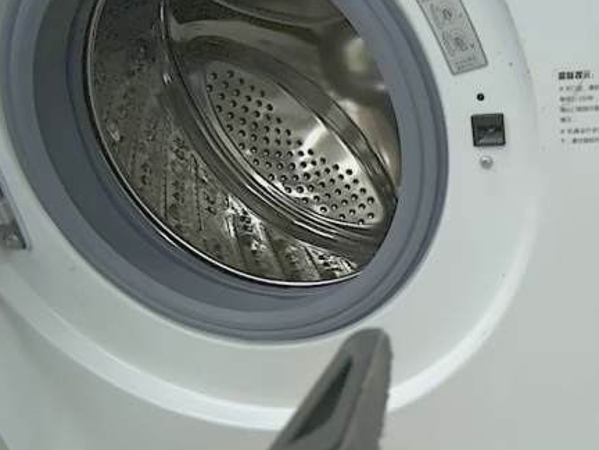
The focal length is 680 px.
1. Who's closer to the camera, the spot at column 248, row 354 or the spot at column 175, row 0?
the spot at column 248, row 354
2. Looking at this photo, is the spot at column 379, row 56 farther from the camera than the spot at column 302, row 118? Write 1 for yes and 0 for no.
0
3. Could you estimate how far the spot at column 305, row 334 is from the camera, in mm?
approximately 594 mm
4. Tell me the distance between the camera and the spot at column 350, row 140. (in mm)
approximately 926 mm
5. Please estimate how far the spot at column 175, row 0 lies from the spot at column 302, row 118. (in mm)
approximately 198 mm
